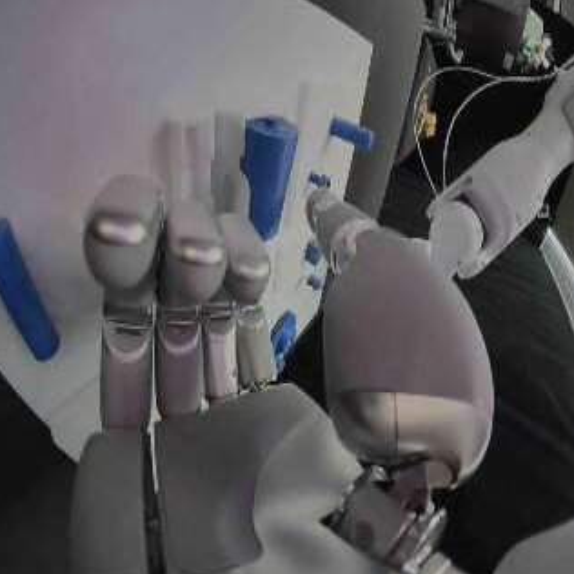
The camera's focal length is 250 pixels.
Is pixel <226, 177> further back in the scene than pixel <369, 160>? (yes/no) no
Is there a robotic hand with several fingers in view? Yes, a grey robotic hand with several fingers fills much of the view.
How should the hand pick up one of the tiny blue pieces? Pinch it gently between thumb and fingertip.
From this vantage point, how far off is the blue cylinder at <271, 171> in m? 0.131 m
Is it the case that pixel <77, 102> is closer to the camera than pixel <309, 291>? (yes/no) yes
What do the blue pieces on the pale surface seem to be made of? They look like they are made of plastic.
